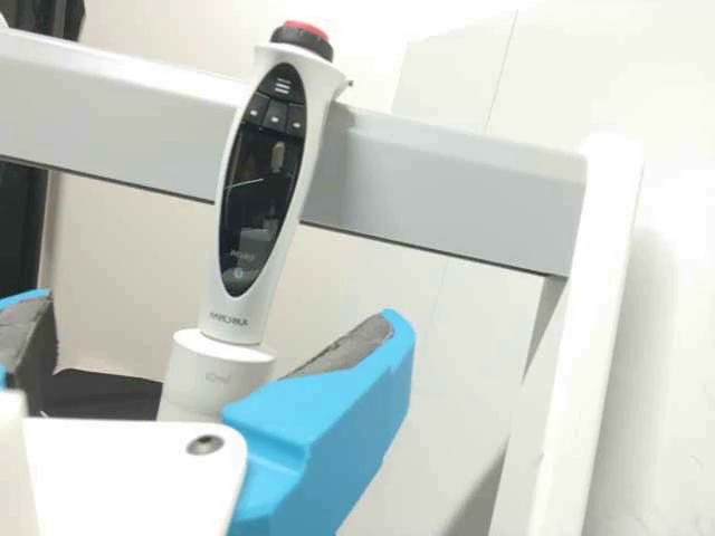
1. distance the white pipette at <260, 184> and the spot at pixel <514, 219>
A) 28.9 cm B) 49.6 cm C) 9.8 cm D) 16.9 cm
C) 9.8 cm
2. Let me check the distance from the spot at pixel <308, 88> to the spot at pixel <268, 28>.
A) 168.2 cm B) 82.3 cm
B) 82.3 cm
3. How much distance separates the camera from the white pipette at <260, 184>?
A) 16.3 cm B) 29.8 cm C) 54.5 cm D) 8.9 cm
A) 16.3 cm
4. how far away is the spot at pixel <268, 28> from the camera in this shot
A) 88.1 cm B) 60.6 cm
A) 88.1 cm
